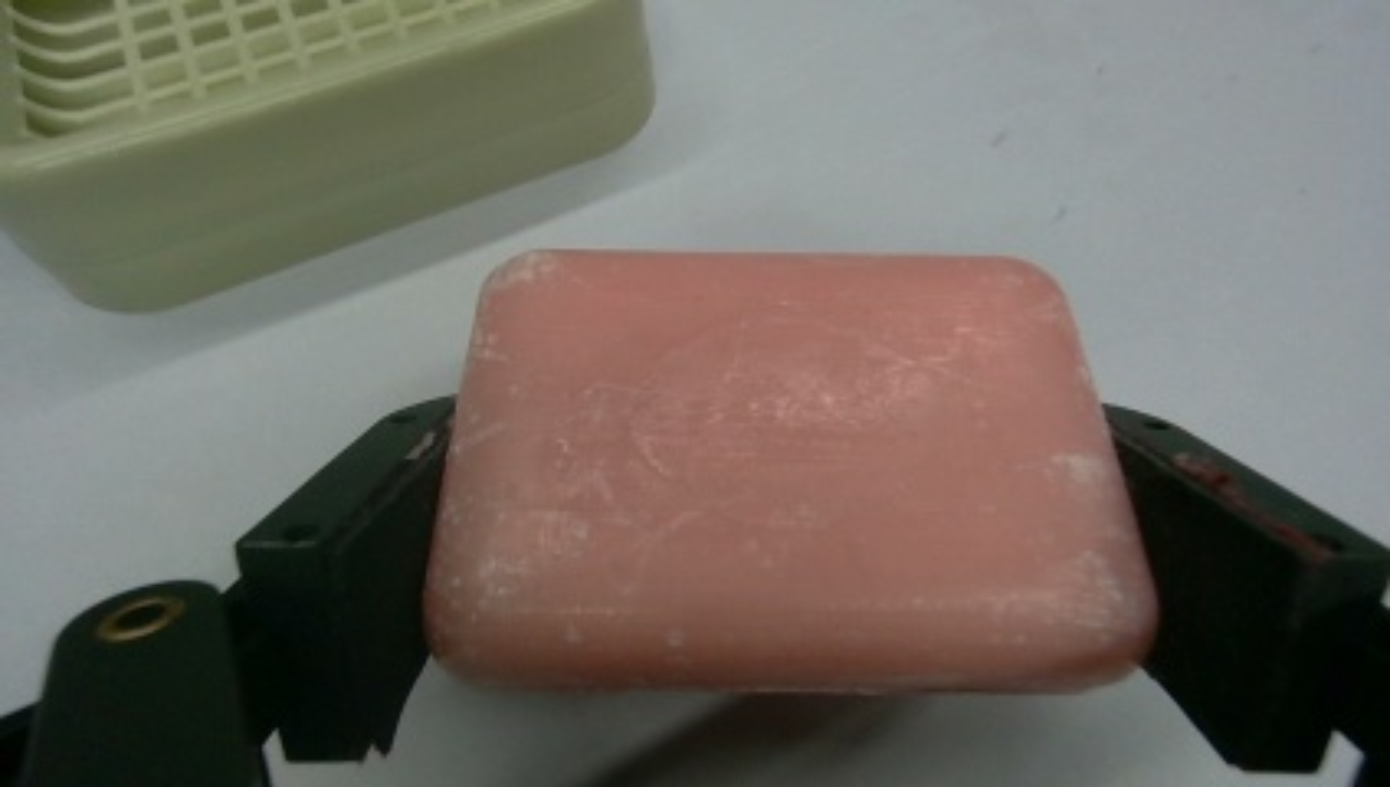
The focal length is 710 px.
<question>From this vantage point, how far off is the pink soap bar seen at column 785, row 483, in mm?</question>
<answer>72 mm</answer>
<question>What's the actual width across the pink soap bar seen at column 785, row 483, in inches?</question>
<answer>1.9 in</answer>
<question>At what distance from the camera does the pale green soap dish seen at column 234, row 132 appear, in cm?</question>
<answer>11.2 cm</answer>
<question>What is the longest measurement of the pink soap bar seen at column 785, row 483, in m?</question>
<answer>0.070 m</answer>
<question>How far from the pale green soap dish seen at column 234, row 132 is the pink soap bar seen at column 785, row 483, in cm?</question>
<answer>10.5 cm</answer>
